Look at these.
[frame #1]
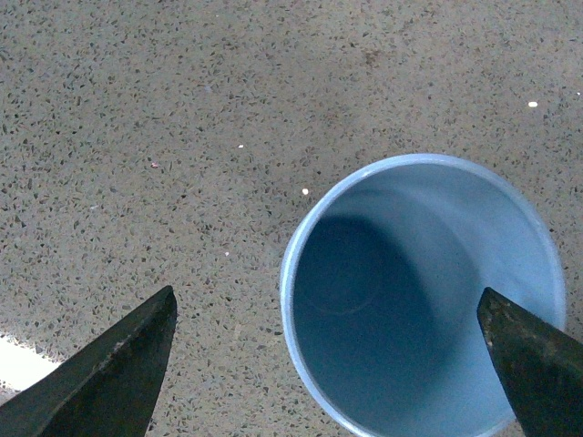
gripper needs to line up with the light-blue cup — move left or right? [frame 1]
right
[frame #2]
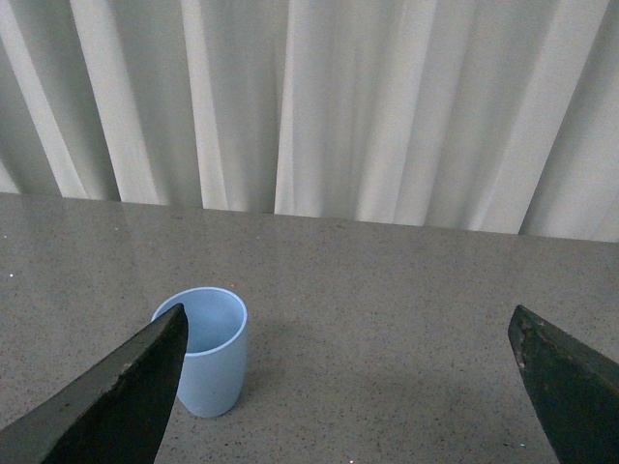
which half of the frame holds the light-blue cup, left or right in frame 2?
left
